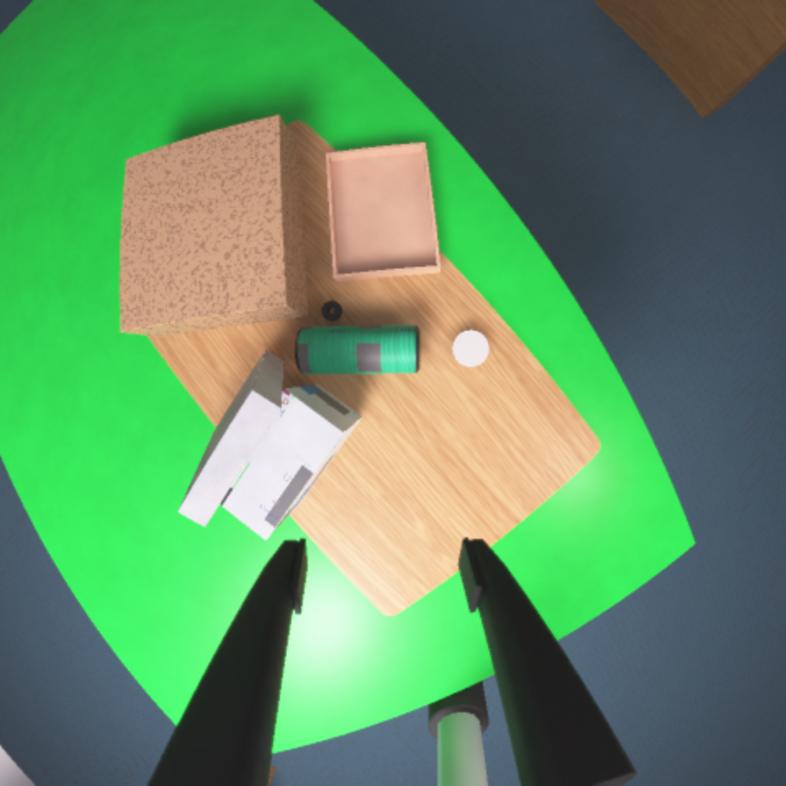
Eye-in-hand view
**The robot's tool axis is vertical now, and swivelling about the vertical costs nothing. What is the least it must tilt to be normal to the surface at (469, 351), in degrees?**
0

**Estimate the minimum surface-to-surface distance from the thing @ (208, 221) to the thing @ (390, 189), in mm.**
37

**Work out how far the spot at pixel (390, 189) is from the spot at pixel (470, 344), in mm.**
212

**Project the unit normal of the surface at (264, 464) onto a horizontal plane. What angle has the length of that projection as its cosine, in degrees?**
90

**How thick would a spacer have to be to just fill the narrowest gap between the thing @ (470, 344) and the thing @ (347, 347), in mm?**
37

